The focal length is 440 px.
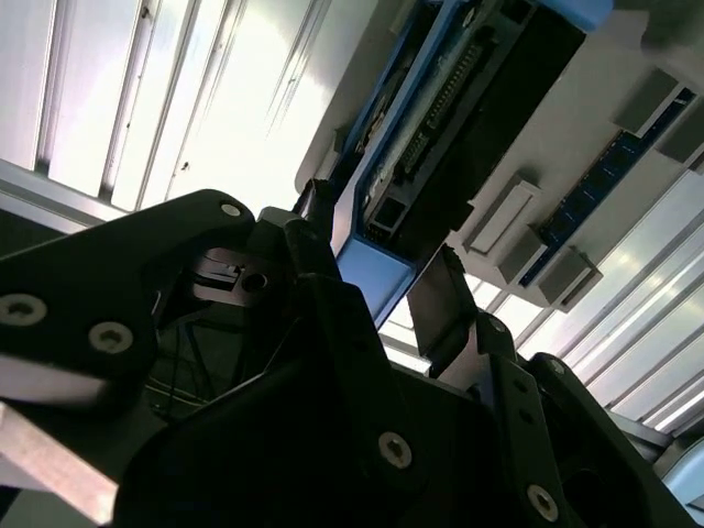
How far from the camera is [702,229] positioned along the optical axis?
29.1cm

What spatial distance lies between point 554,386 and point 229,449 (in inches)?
3.23

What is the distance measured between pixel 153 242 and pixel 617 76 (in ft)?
0.84

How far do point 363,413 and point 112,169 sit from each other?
268 millimetres

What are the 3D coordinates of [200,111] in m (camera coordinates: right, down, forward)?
(-0.087, -0.088, 0.254)

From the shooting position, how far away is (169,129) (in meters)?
0.26

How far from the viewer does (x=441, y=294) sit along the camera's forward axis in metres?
0.14

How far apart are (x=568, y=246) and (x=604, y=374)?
0.466 ft

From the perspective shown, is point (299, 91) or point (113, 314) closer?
point (113, 314)

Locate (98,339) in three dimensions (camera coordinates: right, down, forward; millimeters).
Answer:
(-35, 11, 61)

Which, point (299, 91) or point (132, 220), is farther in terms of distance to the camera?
point (299, 91)

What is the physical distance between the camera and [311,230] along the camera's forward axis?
12.0 cm

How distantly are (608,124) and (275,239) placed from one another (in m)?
0.23

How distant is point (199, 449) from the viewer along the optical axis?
6.0 centimetres

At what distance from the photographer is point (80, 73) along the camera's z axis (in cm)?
24.2

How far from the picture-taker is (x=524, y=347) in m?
0.35

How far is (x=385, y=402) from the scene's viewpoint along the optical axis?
0.231 ft

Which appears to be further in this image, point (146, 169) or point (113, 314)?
point (146, 169)

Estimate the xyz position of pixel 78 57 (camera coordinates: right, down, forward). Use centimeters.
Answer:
(-15.0, -11.3, 23.8)

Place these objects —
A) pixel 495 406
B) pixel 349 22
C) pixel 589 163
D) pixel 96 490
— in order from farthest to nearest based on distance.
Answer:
1. pixel 589 163
2. pixel 349 22
3. pixel 495 406
4. pixel 96 490

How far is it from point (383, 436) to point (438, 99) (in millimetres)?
79

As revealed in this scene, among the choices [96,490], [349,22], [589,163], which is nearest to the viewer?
[96,490]

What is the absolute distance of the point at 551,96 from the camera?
239mm
